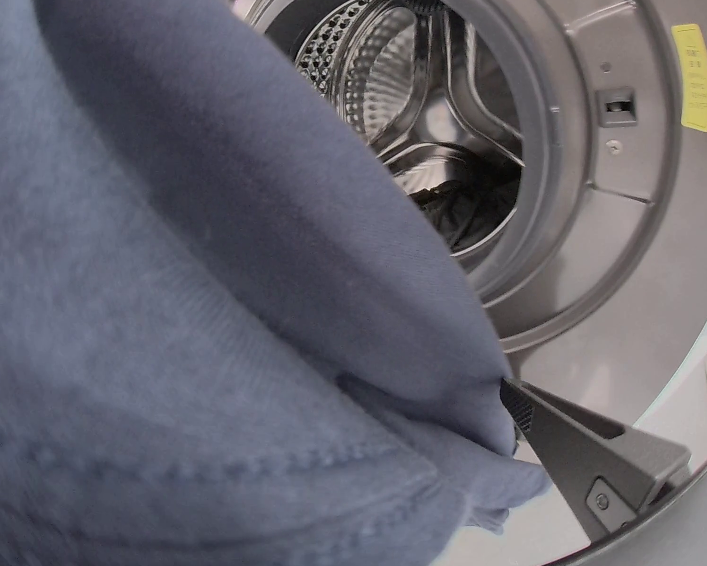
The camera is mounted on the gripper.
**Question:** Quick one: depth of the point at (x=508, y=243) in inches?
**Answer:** I'd estimate 5.9 inches.

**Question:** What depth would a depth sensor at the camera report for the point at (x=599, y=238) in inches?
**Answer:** It's 4.2 inches away.

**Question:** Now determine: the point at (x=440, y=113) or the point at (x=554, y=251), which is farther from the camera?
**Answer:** The point at (x=440, y=113) lies farther out.

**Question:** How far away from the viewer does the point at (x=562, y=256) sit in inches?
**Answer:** That's 5.1 inches.

